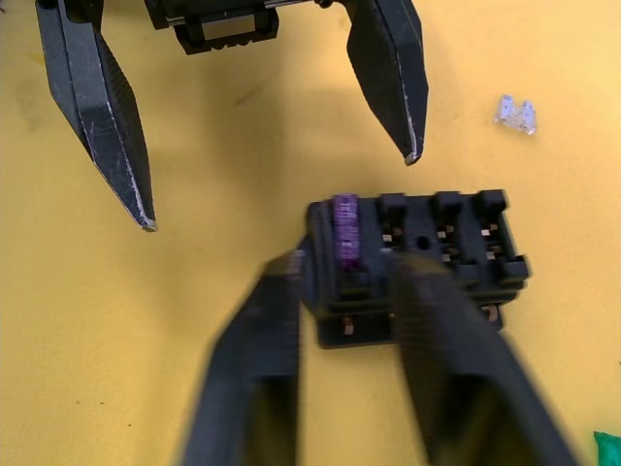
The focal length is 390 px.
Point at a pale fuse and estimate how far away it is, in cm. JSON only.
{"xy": [516, 114], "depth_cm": 18.7}
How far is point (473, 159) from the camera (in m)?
0.173
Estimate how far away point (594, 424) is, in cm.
13.0
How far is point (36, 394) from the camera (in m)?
0.115
